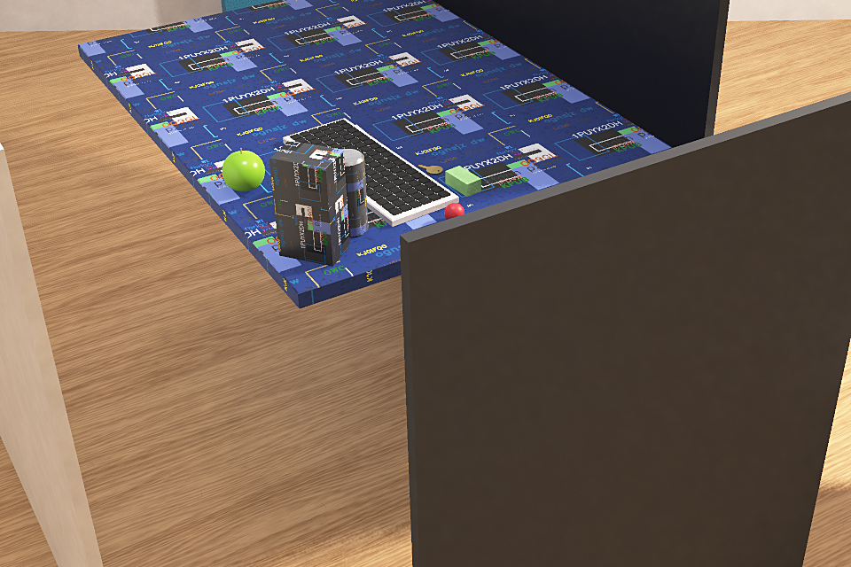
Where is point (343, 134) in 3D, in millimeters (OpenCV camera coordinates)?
(-146, -266, 2200)

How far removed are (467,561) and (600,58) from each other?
3.315ft

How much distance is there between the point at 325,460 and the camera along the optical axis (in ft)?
8.48

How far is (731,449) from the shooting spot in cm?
192.8

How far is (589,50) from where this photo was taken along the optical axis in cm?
230.3

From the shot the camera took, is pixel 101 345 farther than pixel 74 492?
Yes

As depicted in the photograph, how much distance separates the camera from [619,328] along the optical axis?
5.400 ft

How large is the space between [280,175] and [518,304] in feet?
1.56

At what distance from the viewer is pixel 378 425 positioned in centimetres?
267.3

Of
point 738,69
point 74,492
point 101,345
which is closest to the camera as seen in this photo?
point 74,492

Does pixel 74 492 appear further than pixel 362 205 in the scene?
No

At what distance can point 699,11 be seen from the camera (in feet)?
6.56

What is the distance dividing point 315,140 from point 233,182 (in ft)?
0.69

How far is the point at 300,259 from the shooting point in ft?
6.19

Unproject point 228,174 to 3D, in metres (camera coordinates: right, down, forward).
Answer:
(-0.324, -0.180, 2.034)

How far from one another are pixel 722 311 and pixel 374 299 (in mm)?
1438

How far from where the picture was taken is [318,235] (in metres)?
1.85
